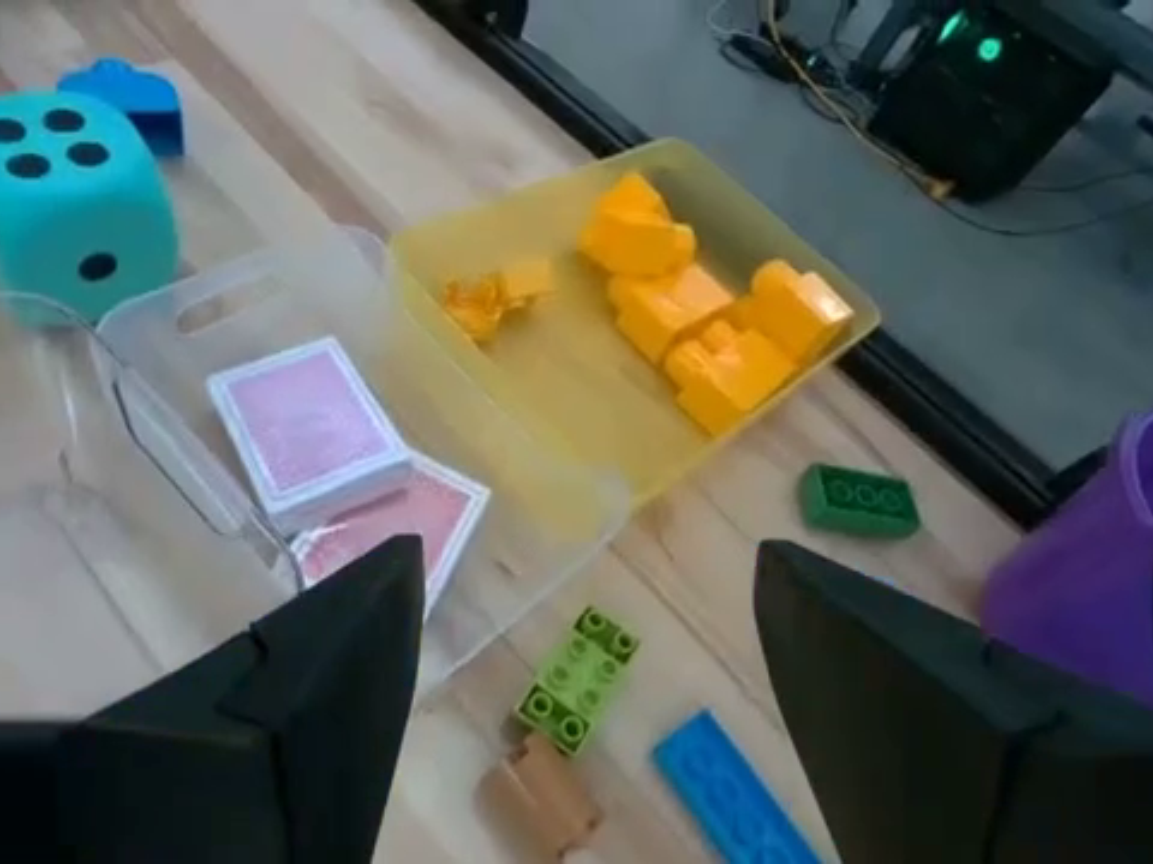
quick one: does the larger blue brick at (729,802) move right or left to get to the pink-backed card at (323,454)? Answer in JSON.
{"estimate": "left"}
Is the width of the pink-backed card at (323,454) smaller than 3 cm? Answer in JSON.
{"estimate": false}
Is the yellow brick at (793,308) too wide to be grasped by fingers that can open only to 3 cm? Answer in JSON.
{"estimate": true}
